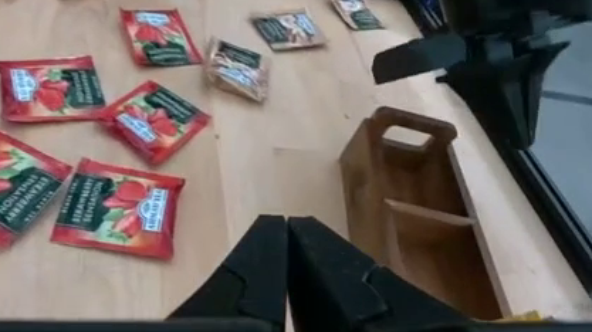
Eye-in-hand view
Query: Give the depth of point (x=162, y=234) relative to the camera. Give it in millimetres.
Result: approximately 286 mm
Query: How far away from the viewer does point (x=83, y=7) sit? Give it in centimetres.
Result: approximately 41.0 cm
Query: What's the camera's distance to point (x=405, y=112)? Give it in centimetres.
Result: approximately 37.1 cm
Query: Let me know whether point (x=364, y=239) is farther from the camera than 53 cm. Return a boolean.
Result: false
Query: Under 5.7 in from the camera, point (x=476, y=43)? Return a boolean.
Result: false
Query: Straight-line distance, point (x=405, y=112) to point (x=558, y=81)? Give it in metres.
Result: approximately 2.795 m
